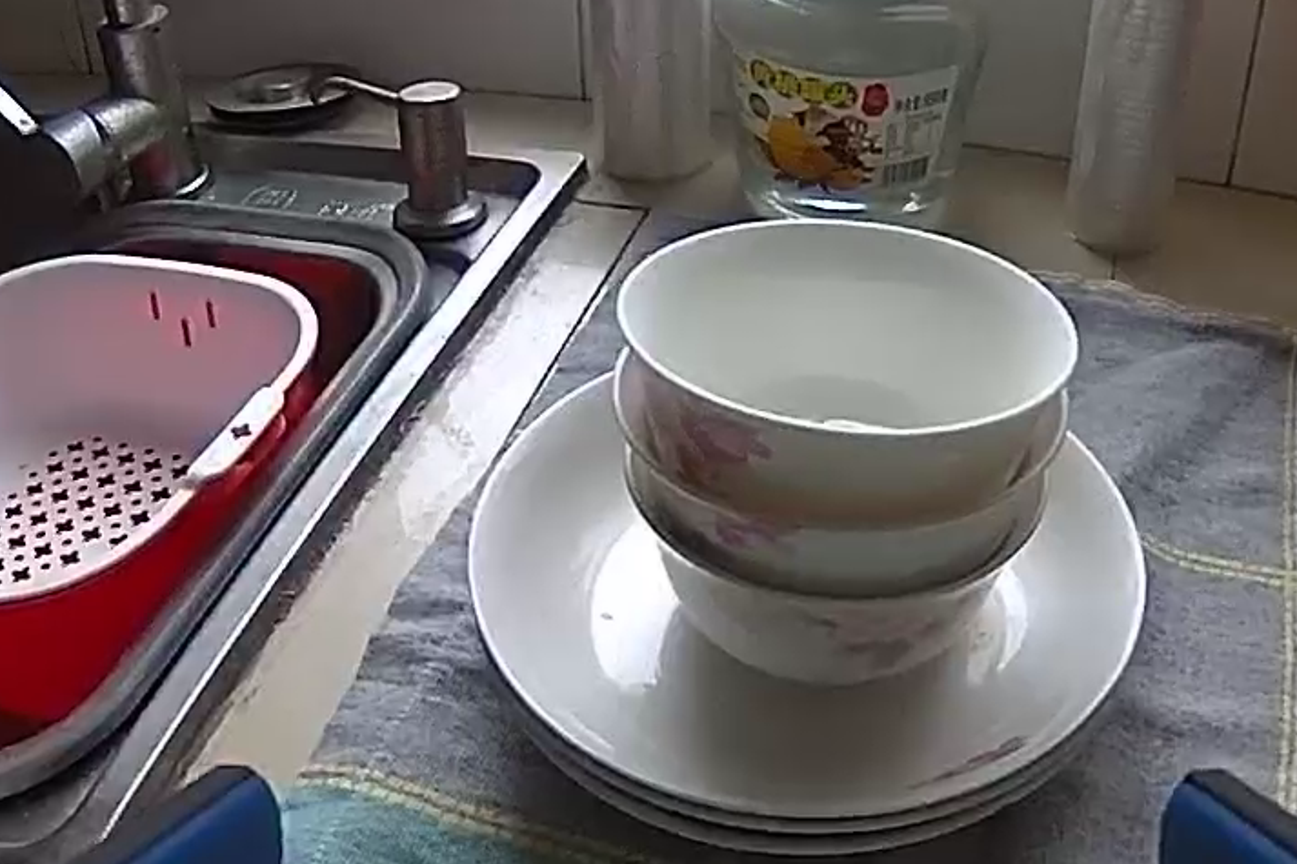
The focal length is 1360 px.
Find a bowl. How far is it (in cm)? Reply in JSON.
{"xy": [792, 555], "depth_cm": 30.4}
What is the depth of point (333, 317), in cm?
55.4
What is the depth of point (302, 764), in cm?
36.2
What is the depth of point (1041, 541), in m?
0.382
